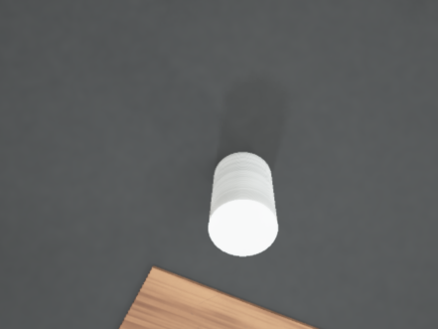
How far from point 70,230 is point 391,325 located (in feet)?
0.604

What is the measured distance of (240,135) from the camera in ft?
0.630

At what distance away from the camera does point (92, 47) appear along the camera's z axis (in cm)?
17.6

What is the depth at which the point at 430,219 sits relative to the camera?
0.209 metres

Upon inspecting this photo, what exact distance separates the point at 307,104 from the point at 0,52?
0.425 feet

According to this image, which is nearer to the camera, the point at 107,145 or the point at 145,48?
the point at 145,48

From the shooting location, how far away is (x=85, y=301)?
245mm

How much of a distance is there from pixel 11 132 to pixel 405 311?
0.733ft

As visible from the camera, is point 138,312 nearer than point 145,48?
No

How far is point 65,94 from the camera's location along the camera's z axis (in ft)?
0.612

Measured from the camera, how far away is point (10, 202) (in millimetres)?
215

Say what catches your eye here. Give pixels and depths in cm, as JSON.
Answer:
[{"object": "cylinder", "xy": [242, 205], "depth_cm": 16.3}]

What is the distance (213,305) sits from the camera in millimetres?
240

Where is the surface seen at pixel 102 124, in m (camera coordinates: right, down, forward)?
(-0.051, -0.018, 0.193)

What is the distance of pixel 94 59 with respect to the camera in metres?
0.179

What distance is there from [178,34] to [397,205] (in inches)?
5.14

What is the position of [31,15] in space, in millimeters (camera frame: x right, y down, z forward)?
(-74, -59, 171)
